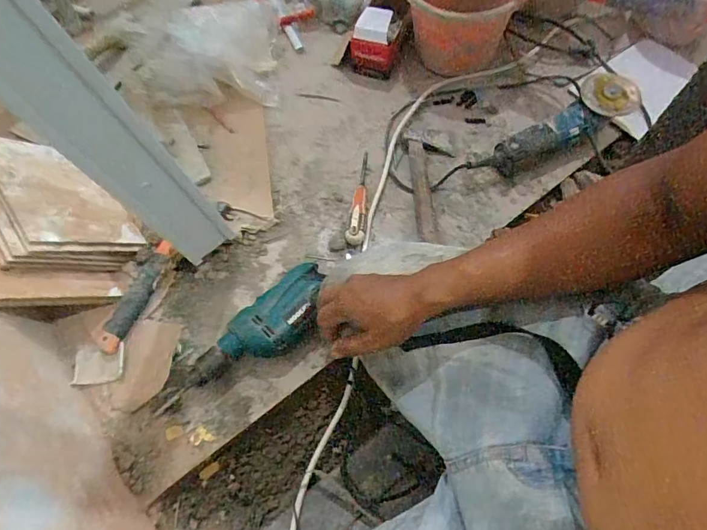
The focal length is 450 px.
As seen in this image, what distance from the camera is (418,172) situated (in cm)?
78.0

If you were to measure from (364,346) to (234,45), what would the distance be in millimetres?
794

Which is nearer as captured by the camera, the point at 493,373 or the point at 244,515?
the point at 493,373

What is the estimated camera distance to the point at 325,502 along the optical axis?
624 mm

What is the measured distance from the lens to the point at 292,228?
78.0cm

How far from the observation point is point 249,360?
666 millimetres

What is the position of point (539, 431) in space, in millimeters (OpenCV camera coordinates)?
(159, 143, 386)

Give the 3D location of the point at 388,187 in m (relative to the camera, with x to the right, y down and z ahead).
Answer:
(0.063, -0.138, 0.810)

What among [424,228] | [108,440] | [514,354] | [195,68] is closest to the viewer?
[514,354]

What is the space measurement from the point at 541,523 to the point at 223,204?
0.63 metres

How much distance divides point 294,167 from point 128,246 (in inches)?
12.23

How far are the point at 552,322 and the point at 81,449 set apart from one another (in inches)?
22.59

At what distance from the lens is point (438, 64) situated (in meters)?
0.89

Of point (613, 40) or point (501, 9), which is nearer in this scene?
point (501, 9)

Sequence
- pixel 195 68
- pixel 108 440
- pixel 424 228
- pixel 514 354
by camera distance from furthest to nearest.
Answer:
pixel 195 68
pixel 424 228
pixel 108 440
pixel 514 354

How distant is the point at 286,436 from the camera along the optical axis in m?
0.69

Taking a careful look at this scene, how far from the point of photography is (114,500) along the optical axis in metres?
0.57

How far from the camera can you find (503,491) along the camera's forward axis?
1.206ft

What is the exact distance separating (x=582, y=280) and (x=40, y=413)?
615 mm

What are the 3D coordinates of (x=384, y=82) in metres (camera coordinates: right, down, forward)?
(0.061, -0.367, 0.908)

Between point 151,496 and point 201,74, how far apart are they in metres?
0.71

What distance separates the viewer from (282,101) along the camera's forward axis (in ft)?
2.97

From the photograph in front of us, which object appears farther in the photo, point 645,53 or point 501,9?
point 645,53
